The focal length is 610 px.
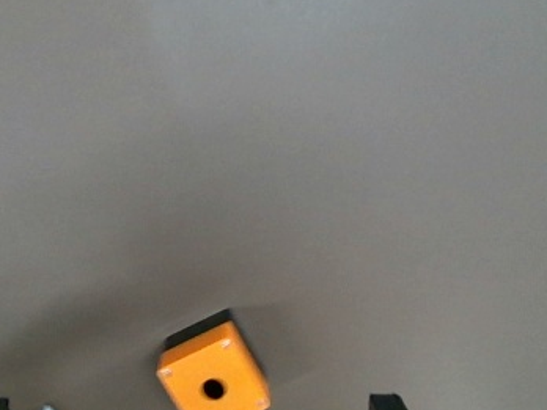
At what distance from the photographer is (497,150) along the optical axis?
56.0 centimetres

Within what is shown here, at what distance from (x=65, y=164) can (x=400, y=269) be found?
32.7cm

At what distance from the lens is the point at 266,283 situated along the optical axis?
0.584 m

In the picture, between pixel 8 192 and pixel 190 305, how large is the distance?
0.201 m

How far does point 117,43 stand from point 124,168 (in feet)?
0.368

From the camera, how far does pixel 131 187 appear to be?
55.2 cm

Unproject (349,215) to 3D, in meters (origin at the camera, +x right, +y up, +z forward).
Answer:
(0.069, -0.010, 0.570)

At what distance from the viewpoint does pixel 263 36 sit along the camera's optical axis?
1.716 ft

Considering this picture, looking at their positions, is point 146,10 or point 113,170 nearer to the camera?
point 146,10

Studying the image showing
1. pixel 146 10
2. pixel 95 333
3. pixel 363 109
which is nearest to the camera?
pixel 146 10

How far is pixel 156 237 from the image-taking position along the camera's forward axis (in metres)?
0.566

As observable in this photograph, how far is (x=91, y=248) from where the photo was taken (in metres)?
0.566

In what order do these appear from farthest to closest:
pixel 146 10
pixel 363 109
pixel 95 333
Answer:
pixel 95 333
pixel 363 109
pixel 146 10

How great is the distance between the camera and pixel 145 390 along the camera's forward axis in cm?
60.6

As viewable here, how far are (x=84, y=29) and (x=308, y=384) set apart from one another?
0.399m

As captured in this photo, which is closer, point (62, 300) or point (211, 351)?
point (211, 351)

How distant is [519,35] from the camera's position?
0.535 meters

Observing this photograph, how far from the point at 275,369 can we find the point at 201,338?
0.095 metres

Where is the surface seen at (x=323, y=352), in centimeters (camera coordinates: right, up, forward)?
(4.7, -14.5, 60.6)

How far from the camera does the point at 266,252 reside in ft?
1.887

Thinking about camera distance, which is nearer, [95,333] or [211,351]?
[211,351]

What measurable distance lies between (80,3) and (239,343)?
33.0cm

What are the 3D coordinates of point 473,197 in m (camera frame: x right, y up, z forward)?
(0.182, 0.007, 0.571)
